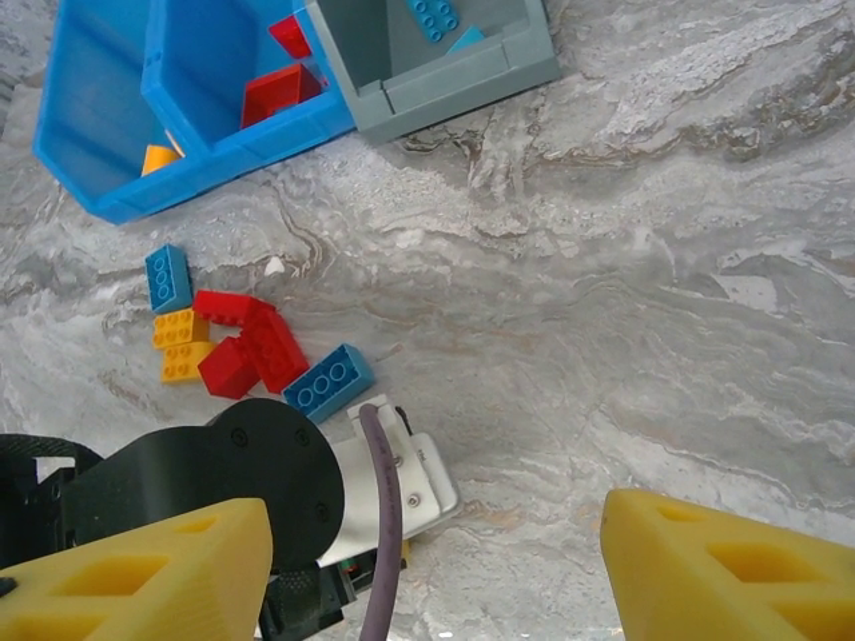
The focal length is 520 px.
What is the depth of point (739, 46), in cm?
34.2
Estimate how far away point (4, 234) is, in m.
0.676
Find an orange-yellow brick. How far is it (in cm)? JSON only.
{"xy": [177, 327], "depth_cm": 46.4}
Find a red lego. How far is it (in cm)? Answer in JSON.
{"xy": [286, 87], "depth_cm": 48.3}
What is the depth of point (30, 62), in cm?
77.7
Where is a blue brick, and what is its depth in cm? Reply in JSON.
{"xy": [170, 293], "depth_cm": 47.9}
